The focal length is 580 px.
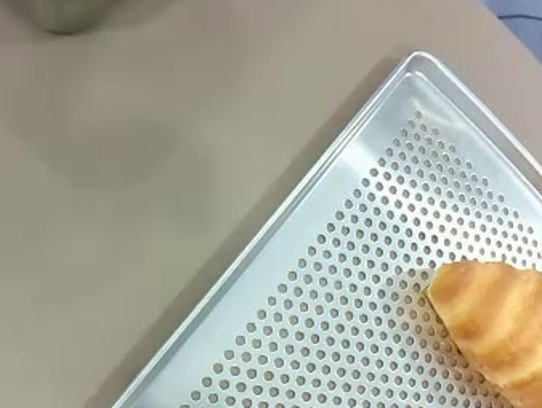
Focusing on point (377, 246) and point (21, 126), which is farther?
point (377, 246)

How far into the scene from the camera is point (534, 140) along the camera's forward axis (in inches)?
13.43

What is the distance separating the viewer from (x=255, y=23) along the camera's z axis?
30.4 cm

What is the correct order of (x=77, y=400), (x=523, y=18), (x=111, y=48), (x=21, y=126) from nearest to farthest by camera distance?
(x=77, y=400) → (x=21, y=126) → (x=111, y=48) → (x=523, y=18)

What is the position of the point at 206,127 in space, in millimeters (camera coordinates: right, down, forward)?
(-32, -38, 282)

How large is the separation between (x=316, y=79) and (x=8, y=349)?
20.5cm

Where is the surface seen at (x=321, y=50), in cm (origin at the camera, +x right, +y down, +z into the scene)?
(2.8, -8.4, 31.1)

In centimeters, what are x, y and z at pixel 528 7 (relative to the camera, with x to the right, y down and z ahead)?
(80.4, -61.9, 161.7)

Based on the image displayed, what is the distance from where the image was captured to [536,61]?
14.11 inches

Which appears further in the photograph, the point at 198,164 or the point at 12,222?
the point at 198,164

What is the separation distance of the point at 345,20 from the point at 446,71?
6.4cm

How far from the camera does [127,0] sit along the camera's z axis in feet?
0.942

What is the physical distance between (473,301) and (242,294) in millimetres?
112

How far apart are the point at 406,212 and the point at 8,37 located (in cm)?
22.5

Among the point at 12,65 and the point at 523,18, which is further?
the point at 523,18

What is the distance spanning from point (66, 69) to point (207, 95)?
0.072m

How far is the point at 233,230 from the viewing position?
274 mm

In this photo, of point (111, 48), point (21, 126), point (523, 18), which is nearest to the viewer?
point (21, 126)

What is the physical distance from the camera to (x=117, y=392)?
0.243 m

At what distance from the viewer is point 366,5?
0.327m

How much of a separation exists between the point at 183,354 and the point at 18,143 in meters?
0.126

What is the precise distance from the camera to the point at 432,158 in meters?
0.315

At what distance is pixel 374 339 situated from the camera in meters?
0.282
